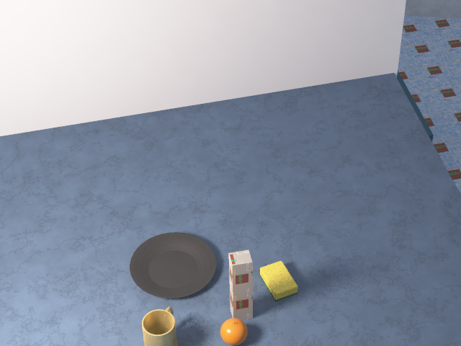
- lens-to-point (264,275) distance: 2.59 m
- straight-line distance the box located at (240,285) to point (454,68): 2.52 m
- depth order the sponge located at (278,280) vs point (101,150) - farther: point (101,150)
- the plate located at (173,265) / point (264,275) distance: 0.24 m
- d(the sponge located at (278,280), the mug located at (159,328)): 0.32 m
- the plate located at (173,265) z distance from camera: 2.65 m
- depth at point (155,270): 2.64 m
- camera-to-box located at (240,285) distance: 2.44 m
